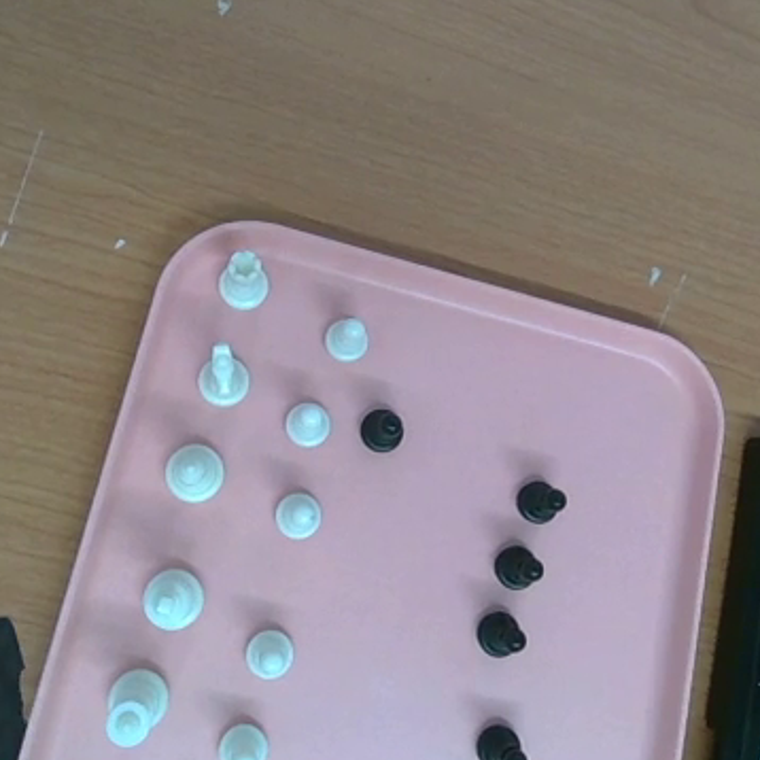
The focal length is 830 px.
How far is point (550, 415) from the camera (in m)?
0.320
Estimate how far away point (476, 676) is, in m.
0.296
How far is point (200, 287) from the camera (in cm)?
30.2
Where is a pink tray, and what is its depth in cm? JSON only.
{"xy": [514, 387], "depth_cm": 31.9}
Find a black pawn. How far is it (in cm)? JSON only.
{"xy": [499, 748], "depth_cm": 28.5}
